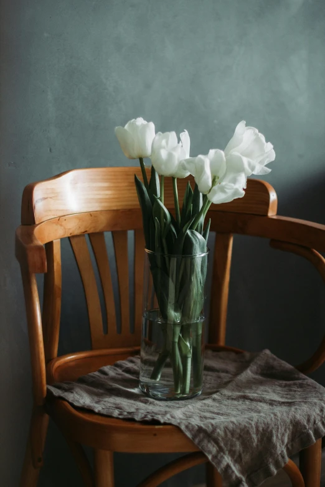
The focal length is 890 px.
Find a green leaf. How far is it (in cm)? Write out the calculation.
Position in the image: (144, 209)
Opposite edges: (134, 174), (150, 249)
Size in pixels = √((150 - 134)² + (249 - 174)²) = 77 px
Actual size ≈ 12.4 cm
Depth = focal length × actual size / size in pixels = 890 × 12.4 / 77 = 143.3 cm
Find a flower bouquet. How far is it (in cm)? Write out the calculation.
Position in the image: (182, 245)
Opposite edges: (162, 397), (187, 133)
Size in pixels = √((187 - 162)² + (397 - 133)²) = 265 px
Actual size ≈ 42.6 cm
Depth = focal length × actual size / size in pixels = 890 × 42.6 / 265 = 143.1 cm
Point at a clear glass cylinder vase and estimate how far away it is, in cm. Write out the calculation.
Position in the image: (173, 325)
Opposite edges: (169, 398), (175, 255)
Size in pixels = √((175 - 169)² + (398 - 255)²) = 143 px
Actual size ≈ 23.3 cm
Depth = focal length × actual size / size in pixels = 890 × 23.3 / 143 = 145.0 cm
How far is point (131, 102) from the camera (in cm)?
193.6
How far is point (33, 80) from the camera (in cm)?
180.6
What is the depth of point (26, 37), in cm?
178.7
